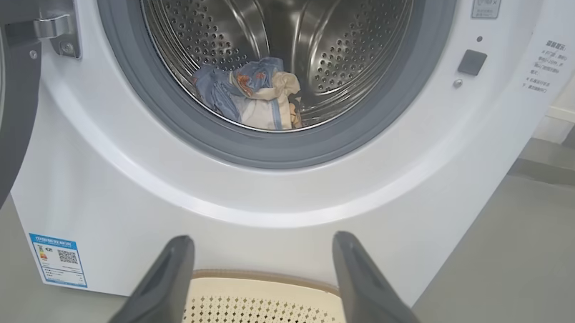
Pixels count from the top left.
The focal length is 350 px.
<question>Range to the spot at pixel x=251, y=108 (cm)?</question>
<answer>49.3 cm, roughly.</answer>
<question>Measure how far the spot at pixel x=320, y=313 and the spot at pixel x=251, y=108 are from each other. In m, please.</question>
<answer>It comes to 0.310 m.</answer>
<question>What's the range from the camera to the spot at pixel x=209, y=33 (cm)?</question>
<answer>It's roughly 60.8 cm from the lens.</answer>
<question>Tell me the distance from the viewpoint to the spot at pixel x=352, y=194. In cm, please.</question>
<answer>Around 42.5 cm.</answer>
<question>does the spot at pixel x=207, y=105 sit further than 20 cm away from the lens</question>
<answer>Yes.</answer>
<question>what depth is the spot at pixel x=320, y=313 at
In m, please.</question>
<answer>0.494 m, roughly.</answer>
